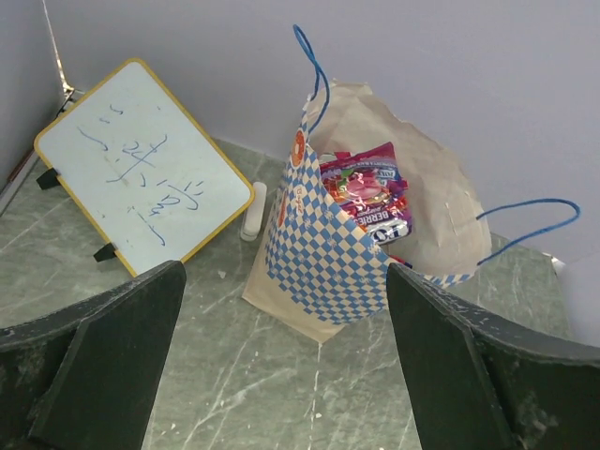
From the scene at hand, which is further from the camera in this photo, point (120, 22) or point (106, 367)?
point (120, 22)

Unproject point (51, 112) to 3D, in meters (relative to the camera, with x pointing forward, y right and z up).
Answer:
(0.644, -0.440, 0.203)

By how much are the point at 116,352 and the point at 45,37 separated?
672mm

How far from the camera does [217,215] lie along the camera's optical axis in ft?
1.71

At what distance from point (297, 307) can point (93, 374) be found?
43.1 cm

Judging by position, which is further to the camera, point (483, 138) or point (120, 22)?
point (483, 138)

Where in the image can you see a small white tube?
(253, 212)

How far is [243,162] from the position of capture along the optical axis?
0.71 metres

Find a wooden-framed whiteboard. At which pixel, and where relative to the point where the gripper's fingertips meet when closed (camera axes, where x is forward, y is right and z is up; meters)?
[141,164], offset (0.389, -0.234, 0.111)

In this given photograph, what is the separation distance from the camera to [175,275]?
0.465 ft

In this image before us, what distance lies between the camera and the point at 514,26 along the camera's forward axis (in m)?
0.48

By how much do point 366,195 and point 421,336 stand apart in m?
0.45

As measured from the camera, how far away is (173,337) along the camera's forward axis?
1.714 feet

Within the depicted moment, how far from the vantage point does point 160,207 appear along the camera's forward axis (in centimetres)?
52.8

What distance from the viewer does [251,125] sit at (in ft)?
2.27

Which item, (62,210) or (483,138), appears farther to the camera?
(483,138)

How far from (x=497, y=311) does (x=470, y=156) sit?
0.34m

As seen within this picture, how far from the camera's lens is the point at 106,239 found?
20.72 inches

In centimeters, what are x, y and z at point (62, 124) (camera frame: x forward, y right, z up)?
(55.3, -36.1, 15.7)
